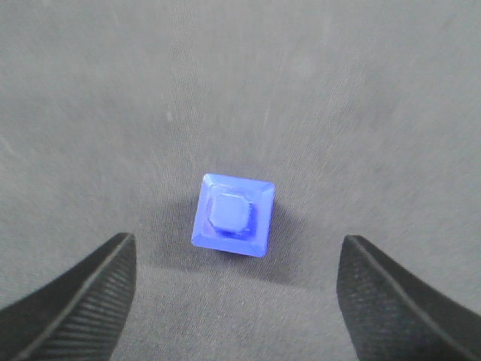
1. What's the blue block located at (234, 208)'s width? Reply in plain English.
I'd put it at 1.8 in.
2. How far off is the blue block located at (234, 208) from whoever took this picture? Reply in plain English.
Estimated at 8.3 in.
